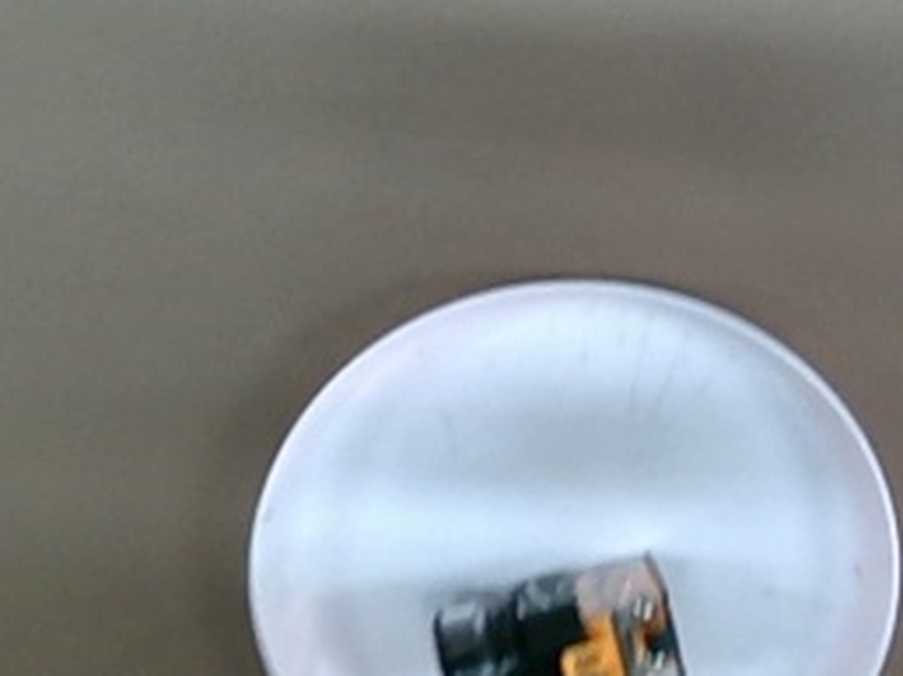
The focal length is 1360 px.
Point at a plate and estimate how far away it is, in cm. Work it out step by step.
Position in the image: (540, 425)
Opposite edges: (250, 570), (897, 570)
Apparent span = 897 − 250 = 647 px
Real span ≈ 18.6 cm
Depth = focal length × real span ÷ apparent span = 1360 × 18.6 ÷ 647 = 39.1 cm
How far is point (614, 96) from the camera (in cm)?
36.0
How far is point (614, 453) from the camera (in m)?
0.393
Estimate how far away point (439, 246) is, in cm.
37.2
